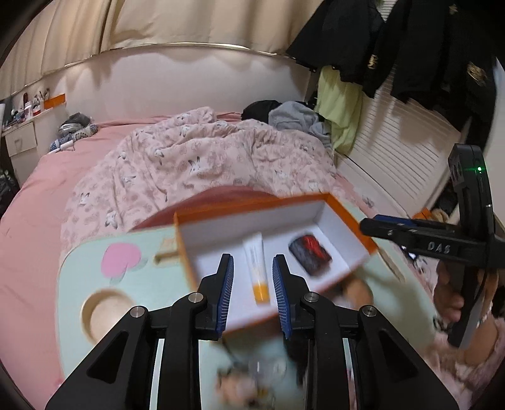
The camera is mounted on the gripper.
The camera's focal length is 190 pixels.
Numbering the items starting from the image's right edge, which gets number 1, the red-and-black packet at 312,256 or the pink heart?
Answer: the red-and-black packet
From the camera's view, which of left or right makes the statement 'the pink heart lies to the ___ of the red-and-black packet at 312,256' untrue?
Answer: right
